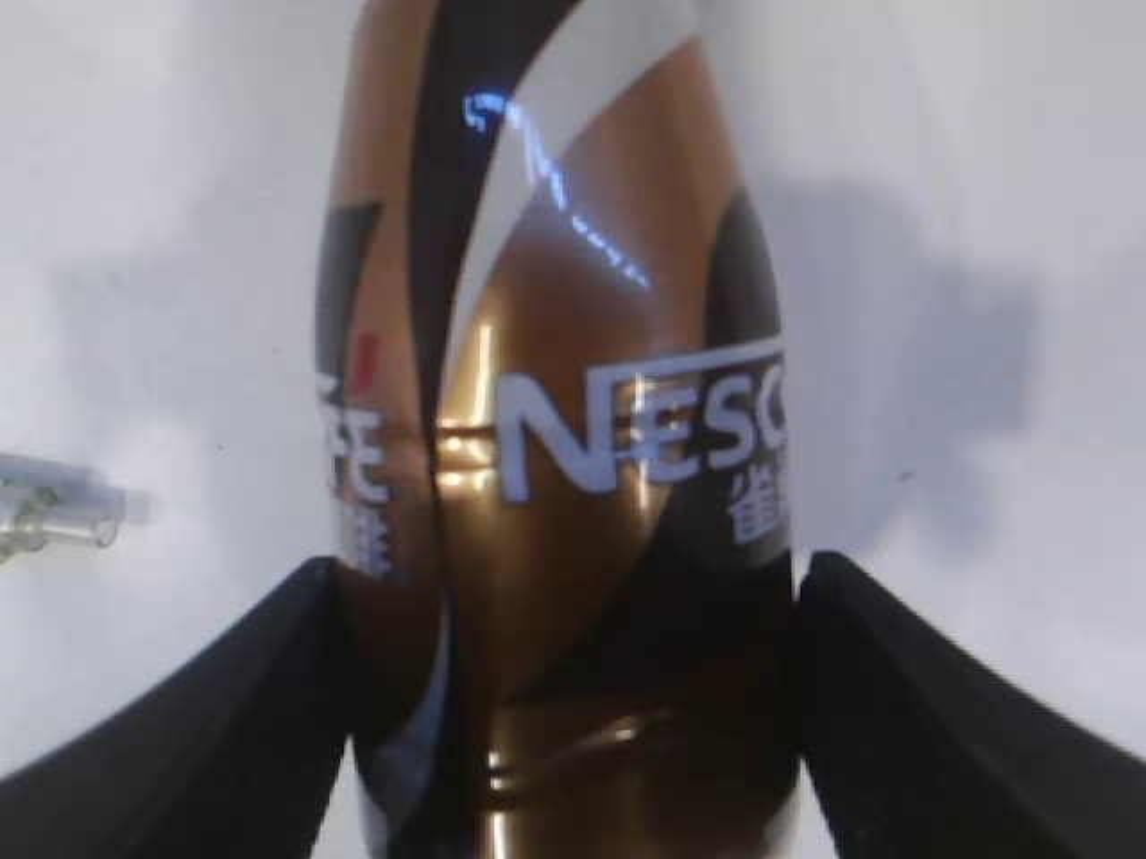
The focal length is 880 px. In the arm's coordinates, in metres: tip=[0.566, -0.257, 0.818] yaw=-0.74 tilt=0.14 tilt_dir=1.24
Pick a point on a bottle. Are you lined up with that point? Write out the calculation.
Bottle: at (550, 358)
Spot straight below the gripper: (568, 579)
Gap right in the image ≈ -0.001 m
Gap up in the image ≈ 0.038 m
Image right, in the arm's axes = (cos(yaw), sin(yaw)) = (cos(-0.74), sin(-0.74)) = (0.738, -0.674)
Image up, in the arm's axes = (-sin(yaw), cos(yaw)) = (0.674, 0.738)
Move = gap right · image right + gap up · image up = -0.001 · (0.738, -0.674) + 0.038 · (0.674, 0.738) = (0.025, 0.029) m
Goal = tip + move = (0.566, -0.257) + (0.025, 0.029) = (0.591, -0.228) m
Length of the move = √(0.025² + 0.029²) = 0.038 m
Lined up (within 0.02 m)? 0.038 ≥ 0.02, so no
